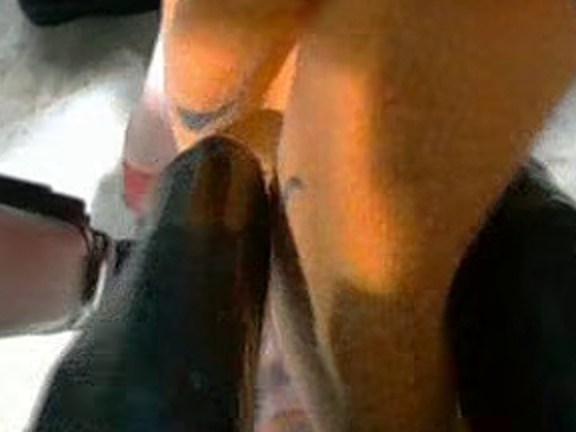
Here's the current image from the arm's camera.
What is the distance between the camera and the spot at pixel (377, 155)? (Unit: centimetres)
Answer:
approx. 6.4 cm
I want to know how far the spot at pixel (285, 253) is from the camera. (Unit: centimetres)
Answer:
approx. 7.5 cm
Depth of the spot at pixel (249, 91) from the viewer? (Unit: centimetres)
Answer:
approx. 9.7 cm
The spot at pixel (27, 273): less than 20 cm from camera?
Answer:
no
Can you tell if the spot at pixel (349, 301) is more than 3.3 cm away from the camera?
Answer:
yes
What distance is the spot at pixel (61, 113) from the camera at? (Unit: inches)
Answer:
approx. 31.7 in
